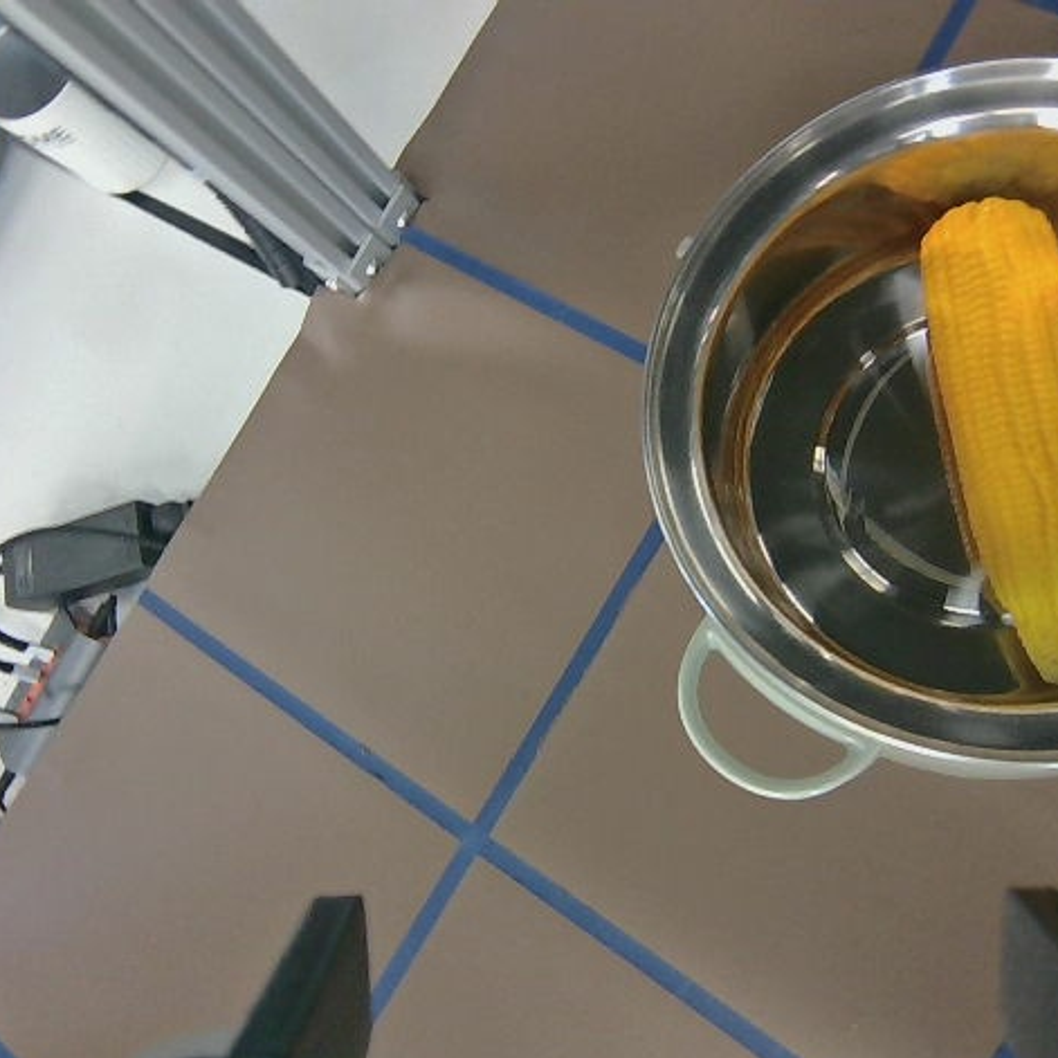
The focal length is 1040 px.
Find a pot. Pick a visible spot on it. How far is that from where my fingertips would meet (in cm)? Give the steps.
Where the fingertips would meet: pixel (675, 915), depth ≈ 16.0 cm
Pot: pixel (791, 439), depth ≈ 43.3 cm
Forward = object depth − fingertip depth = 43.3 − 16.0 = 27.3 cm
Right of the fingertips ≈ 6.9 cm
Down from the fingertips ≈ -9.9 cm
Distance = √(forward² + right² + down²) = √(27.3² + 6.9² + (-9.9)²) = 29.8 cm
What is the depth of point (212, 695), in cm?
54.2
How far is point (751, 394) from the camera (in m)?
0.422
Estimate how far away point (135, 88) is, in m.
0.397
